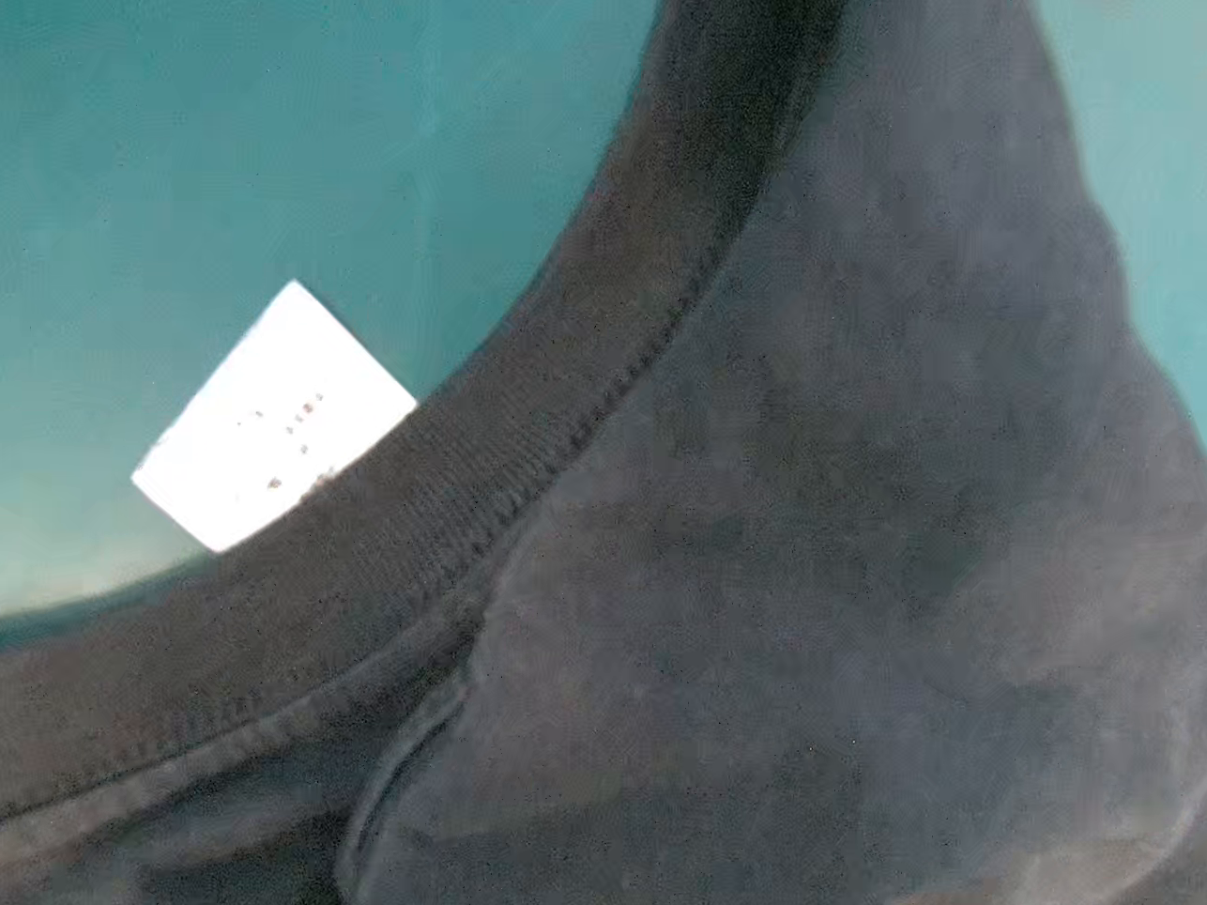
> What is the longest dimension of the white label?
3.1 cm
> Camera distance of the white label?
7.9 cm
